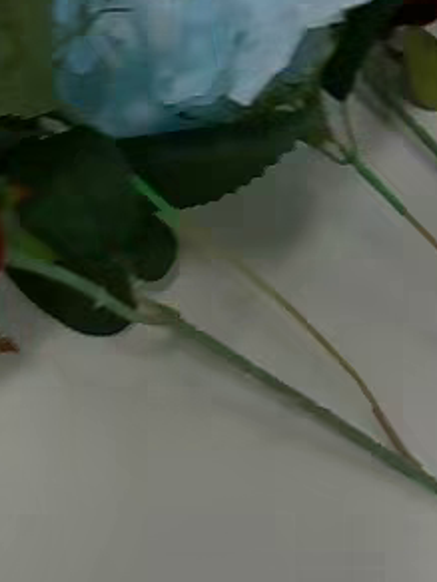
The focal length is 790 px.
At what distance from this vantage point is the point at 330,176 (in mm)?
422

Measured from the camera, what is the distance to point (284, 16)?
29.5cm

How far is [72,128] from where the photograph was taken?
0.974 feet

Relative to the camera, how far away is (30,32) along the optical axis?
26.4 centimetres

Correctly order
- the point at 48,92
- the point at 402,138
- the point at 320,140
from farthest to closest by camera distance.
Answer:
the point at 402,138, the point at 320,140, the point at 48,92

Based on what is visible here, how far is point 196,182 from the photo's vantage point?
0.31 meters

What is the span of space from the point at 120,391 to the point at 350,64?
0.564 feet

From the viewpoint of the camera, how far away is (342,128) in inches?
17.43

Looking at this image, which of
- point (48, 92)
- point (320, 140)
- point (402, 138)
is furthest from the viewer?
point (402, 138)

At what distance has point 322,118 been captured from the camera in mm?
362

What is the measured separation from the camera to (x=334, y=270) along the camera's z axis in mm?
395

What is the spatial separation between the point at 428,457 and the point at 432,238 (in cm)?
12.5

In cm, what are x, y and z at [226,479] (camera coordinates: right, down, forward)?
(0.3, 7.7, 31.4)

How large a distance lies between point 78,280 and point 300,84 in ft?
0.42

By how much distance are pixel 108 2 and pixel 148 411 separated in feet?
0.51

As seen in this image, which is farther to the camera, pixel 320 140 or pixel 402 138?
pixel 402 138

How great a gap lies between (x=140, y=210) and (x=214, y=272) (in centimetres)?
6.8

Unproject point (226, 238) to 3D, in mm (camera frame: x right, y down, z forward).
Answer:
(3, -24, 371)

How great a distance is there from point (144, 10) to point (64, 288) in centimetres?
10.3

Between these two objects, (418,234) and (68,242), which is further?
(418,234)

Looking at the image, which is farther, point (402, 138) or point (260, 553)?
point (402, 138)

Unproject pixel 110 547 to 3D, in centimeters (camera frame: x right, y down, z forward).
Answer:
(-3.9, 9.5, 27.8)

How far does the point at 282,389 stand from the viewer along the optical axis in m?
0.35
